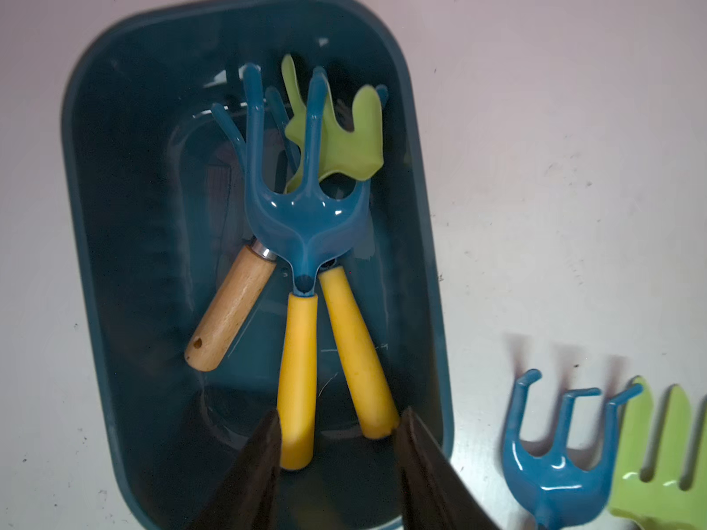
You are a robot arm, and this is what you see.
Q: How far back from the lens is the hand rake? No need to be exact.
A: I'd estimate 7 inches.
Q: Looking at the wooden handle, how wide is it? No need to be exact.
A: About 1 inch.
Q: Please tell me how long the wooden handle is. No need to be exact.
A: About 3 inches.
Q: depth check: the storage box vs the wooden handle, which is farther
A: That's the wooden handle.
